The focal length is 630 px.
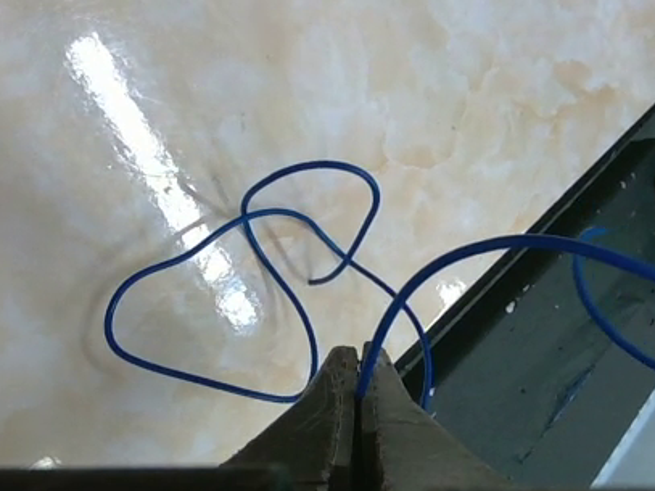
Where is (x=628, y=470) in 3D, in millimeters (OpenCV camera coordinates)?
(162, 121, 324)

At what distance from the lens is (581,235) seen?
28.5 cm

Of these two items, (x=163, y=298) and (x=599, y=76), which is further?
(x=599, y=76)

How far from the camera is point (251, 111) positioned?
18.2 cm

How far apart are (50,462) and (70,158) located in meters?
0.074

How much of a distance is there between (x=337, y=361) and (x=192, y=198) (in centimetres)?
6.8

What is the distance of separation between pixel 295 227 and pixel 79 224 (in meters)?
0.063

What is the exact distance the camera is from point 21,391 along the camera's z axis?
14.9 cm

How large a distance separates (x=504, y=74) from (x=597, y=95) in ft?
0.228

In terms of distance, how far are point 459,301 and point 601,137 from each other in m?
0.119

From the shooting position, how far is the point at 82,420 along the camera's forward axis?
0.519ft

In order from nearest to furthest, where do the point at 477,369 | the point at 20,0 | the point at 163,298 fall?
the point at 20,0 < the point at 163,298 < the point at 477,369

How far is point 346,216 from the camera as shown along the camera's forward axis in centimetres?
20.5

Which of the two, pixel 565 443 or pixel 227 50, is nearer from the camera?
pixel 227 50

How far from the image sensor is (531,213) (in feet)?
0.869

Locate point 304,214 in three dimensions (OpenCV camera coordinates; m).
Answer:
(-0.007, -0.009, 0.195)

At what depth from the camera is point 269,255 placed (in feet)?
0.618

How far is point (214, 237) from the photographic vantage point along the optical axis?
17.7 cm

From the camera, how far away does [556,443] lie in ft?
0.908

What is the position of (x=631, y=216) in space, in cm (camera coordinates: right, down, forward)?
(15.4, -1.5, 31.1)

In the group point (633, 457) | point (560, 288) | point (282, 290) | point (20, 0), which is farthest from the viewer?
point (633, 457)

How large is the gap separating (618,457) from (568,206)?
0.139 meters

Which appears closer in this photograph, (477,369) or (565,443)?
(477,369)
